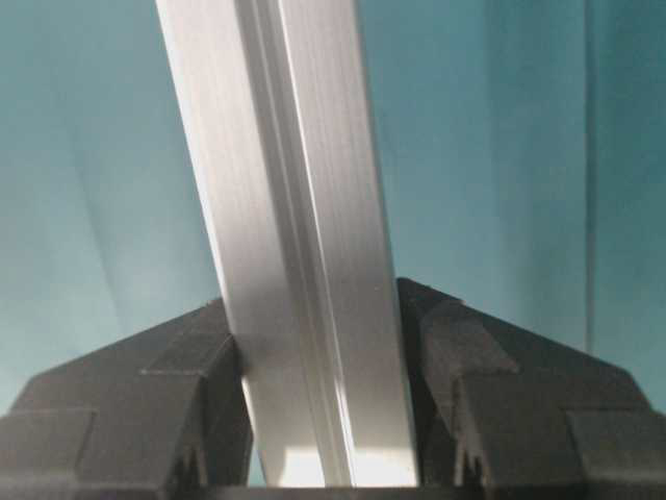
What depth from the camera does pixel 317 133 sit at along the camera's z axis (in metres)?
0.106

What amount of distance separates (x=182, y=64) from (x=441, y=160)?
351mm

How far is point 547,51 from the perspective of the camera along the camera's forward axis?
409 millimetres

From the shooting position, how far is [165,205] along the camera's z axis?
45.3 cm

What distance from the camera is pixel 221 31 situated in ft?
0.328

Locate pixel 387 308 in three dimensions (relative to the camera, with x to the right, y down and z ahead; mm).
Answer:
(10, 8, 113)

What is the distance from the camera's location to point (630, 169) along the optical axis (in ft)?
1.423

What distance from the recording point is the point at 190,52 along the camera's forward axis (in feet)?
0.332

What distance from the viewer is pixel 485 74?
416mm

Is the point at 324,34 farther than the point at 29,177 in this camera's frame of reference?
No

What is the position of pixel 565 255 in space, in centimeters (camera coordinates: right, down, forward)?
(16.1, -0.3, 45.9)

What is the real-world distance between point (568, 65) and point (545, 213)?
95mm

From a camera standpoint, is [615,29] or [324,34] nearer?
[324,34]

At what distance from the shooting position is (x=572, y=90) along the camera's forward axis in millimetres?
417

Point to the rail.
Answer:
(291, 208)

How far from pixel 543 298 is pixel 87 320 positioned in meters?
0.324
